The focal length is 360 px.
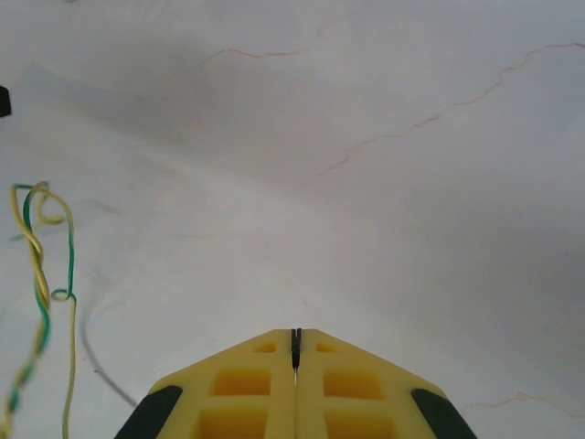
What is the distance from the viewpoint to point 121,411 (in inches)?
9.19

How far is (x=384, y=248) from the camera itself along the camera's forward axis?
0.22m

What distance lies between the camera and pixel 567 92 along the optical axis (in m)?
0.21

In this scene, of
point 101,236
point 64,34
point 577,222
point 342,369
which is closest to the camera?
point 342,369

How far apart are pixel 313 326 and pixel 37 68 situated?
0.41 meters

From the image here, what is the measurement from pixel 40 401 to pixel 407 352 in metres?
0.26

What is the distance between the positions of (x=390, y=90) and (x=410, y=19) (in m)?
0.06

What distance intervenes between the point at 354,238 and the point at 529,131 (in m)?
0.12

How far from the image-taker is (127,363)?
0.797 feet

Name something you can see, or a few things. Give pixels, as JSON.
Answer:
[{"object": "green-and-yellow cables", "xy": [40, 283]}]

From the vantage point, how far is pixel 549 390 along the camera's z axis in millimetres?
172

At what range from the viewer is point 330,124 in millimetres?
255

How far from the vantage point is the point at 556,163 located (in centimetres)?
20.3

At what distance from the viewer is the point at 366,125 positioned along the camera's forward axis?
24.6 cm

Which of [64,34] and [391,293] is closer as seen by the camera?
[391,293]

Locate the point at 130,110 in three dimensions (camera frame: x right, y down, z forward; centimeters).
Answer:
(-14.4, -9.8, 32.1)

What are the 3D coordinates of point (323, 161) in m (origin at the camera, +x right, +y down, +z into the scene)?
(0.022, -0.040, 0.247)

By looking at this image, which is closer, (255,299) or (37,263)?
(255,299)
